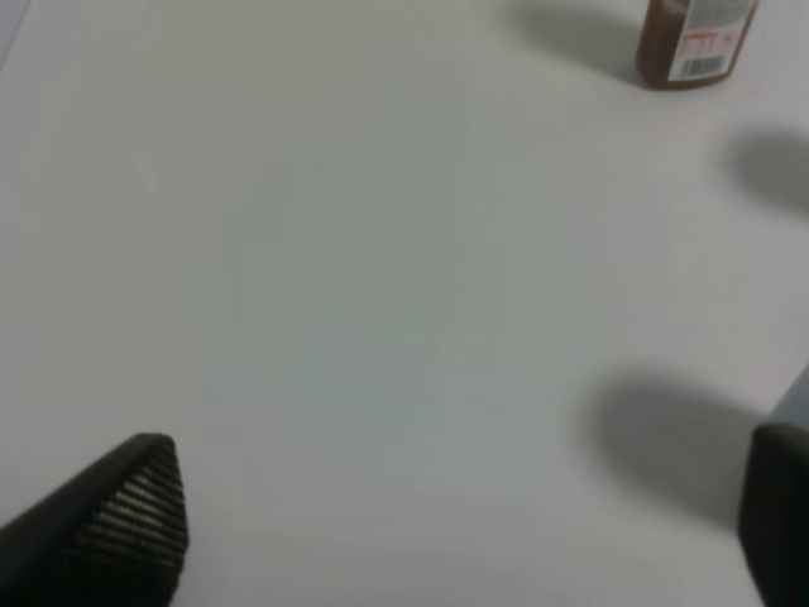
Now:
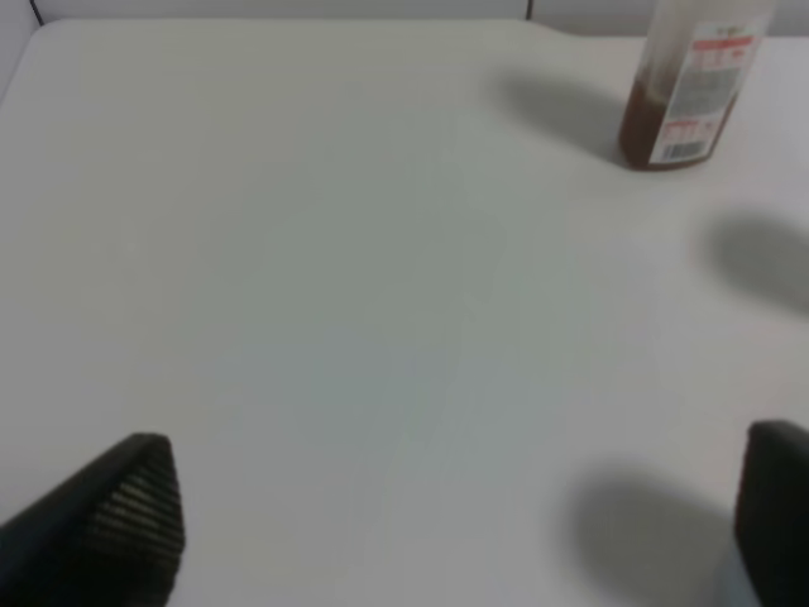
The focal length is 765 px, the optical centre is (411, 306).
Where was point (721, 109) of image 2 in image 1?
[740, 20]
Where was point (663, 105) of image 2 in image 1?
[681, 15]
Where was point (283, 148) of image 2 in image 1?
[295, 73]
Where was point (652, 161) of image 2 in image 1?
[671, 78]
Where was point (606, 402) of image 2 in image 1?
[623, 308]
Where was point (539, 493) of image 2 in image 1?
[555, 393]
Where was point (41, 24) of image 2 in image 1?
out of view
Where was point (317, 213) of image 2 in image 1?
[329, 133]
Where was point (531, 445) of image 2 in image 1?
[547, 349]
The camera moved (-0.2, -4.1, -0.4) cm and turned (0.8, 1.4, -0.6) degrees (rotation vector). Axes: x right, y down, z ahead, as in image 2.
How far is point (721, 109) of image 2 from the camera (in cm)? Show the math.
Match in image 1: (740, 20)
Lens distortion: small
Corrected for the turn = (740, 20) rotated by (-0.8, -1.4, 0.6) degrees = (719, 38)
Shift in y = 38 − 109 = -71 px
Pixels from centre = 38 − 306 = -268 px
Depth = (focal length × move down − pixels from centre × move ahead) / shift = (765 × (-4.1) − (-268) × (-0.4)) / (-71) = (-3136.5 − 107.2) / (-71) = -3243.7 / (-71) = 45.7 cm
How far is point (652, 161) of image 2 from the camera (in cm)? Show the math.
Match in image 1: (671, 78)
Lens distortion: small
Corrected for the turn = (671, 78) rotated by (-0.8, -1.4, 0.6) degrees = (652, 94)
Shift in y = 94 − 161 = -67 px
Pixels from centre = 94 − 306 = -212 px
Depth = (focal length × move down − pixels from centre × move ahead) / shift = (765 × (-4.1) − (-212) × (-0.4)) / (-67) = (-3136.5 − 84.8) / (-67) = -3221.3 / (-67) = 48.1 cm
